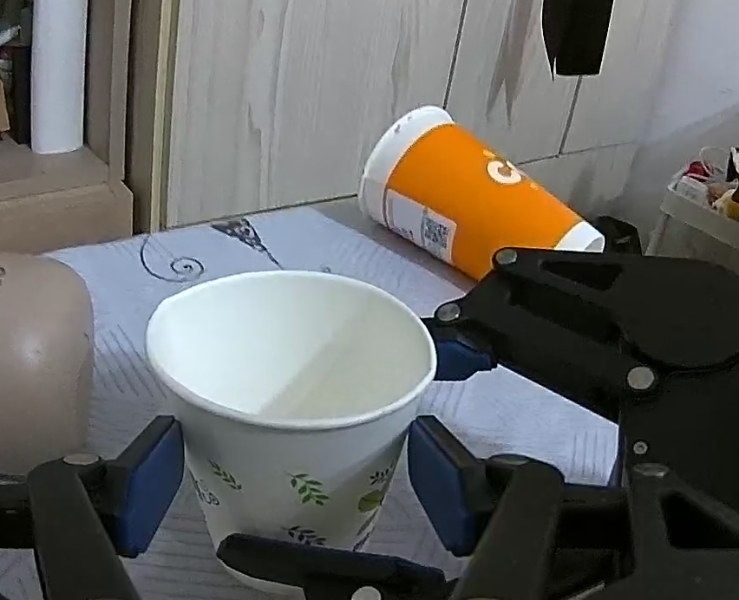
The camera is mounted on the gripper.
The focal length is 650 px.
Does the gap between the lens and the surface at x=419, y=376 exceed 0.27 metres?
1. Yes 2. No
2
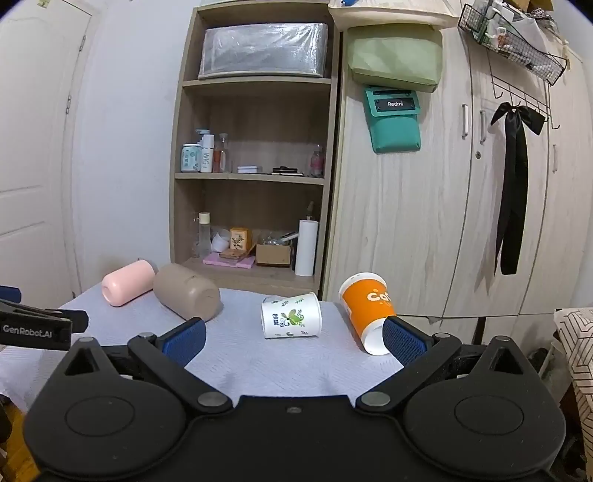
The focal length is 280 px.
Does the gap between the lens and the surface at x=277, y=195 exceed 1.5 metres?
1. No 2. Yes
1
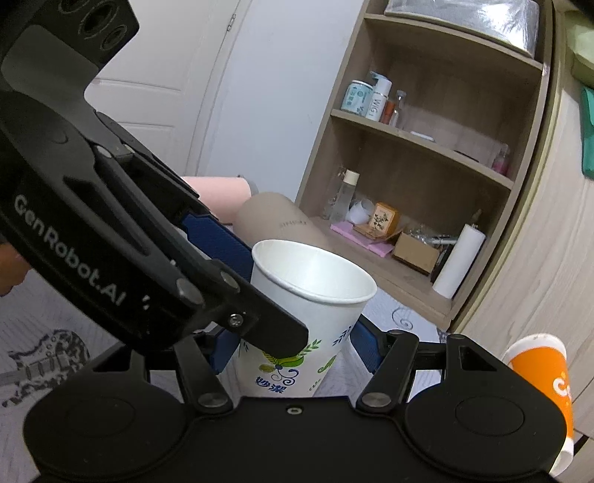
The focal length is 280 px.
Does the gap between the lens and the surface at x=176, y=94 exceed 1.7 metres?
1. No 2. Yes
1
